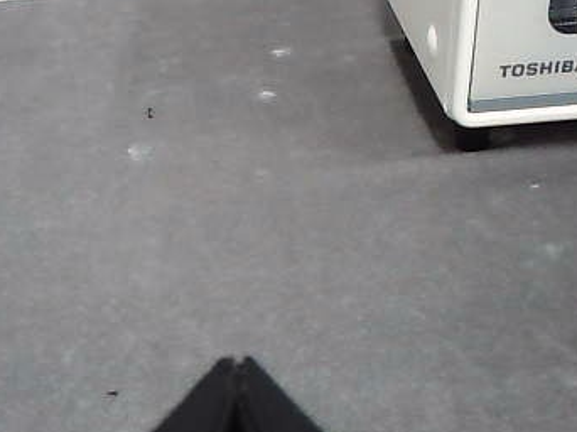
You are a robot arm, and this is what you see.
The surface at <206, 171> appears at a camera distance of 0.415 meters.
From the lens, the surface at <503, 144> is about 0.424 meters away.
The estimated distance from the surface at <267, 14> to the surface at <76, 265> is 0.340 meters.
The surface at <517, 360> lies at roughly 0.288 meters from the camera.
